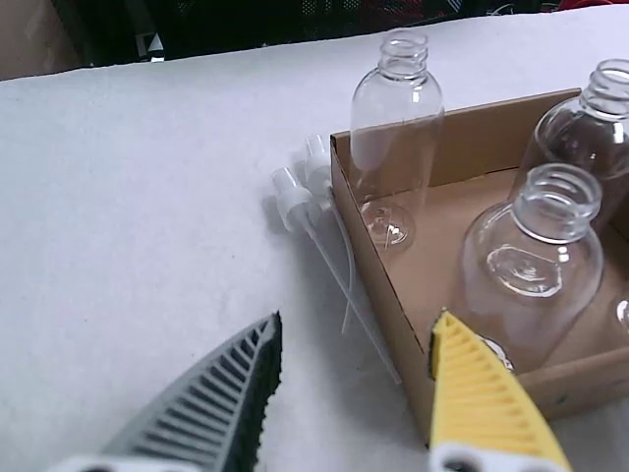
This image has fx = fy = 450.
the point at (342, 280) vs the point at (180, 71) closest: The point at (342, 280)
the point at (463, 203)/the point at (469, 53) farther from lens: The point at (469, 53)
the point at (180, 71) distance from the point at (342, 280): 22.6cm
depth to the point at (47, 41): 87.4cm
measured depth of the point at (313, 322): 22.3cm
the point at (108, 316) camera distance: 22.7cm
